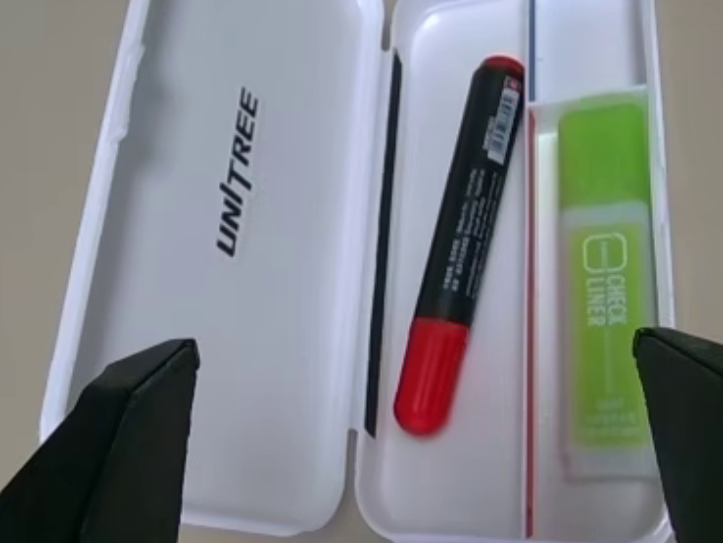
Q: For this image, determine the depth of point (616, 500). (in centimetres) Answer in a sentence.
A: Measured from the camera, point (616, 500) is 20.1 cm away.
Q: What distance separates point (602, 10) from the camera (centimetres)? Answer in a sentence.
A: In camera coordinates, point (602, 10) has a depth of 27.1 cm.
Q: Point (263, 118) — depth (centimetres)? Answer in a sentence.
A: From the viewpoint of this photo, point (263, 118) is 23.9 cm away.
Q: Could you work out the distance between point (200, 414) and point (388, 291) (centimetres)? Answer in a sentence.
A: The actual distance between point (200, 414) and point (388, 291) is close to 7.8 cm.
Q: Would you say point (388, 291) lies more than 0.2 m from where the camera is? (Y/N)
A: Y
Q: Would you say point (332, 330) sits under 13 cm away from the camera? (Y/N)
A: N
